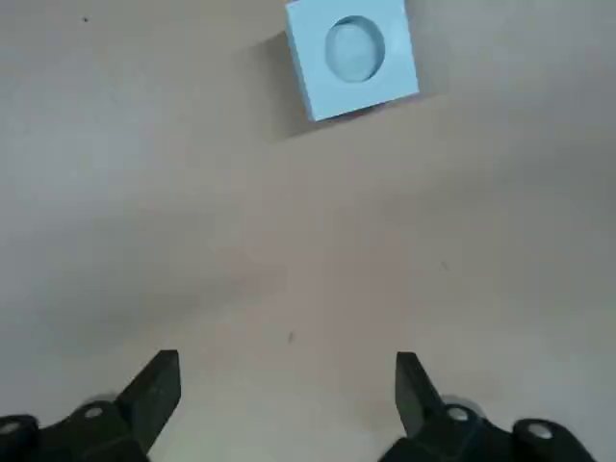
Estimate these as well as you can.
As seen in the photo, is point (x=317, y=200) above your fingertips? yes
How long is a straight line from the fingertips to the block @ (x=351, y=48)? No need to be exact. 10in
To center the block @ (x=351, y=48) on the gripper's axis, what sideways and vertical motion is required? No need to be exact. 2in right, then 7in up
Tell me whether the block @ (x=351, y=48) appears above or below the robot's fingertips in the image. above
